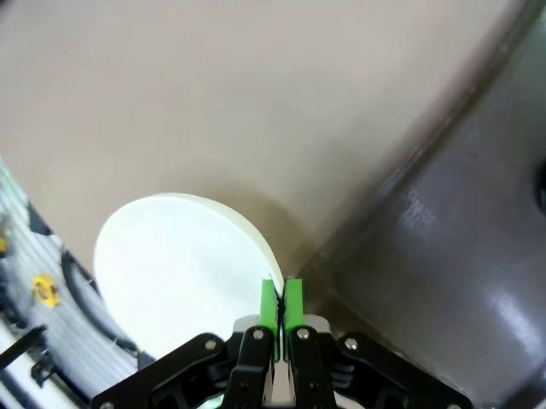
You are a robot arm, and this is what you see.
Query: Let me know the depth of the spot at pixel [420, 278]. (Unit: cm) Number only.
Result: 19.5
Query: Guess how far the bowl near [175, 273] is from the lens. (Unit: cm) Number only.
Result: 17.3
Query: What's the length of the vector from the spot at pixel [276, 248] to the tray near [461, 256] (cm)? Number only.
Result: 13.1
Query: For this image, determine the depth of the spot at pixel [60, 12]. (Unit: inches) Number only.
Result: 8.2
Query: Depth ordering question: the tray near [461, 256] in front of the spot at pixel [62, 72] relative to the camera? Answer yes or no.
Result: yes
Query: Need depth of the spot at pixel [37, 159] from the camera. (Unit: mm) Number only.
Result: 247
